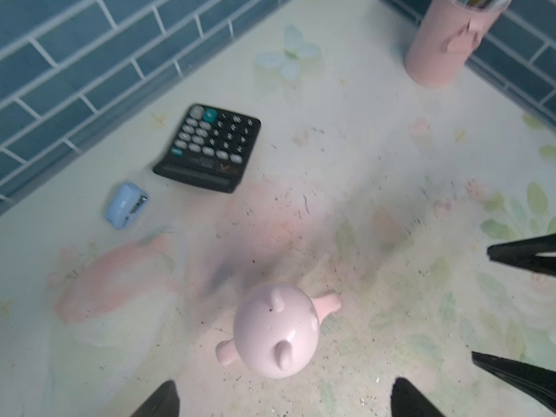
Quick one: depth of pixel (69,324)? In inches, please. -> 13.6
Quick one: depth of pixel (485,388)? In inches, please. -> 12.3
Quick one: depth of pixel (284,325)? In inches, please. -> 7.8
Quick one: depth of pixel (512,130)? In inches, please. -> 17.3
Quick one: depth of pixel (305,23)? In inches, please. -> 20.5
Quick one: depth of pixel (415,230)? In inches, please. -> 15.0
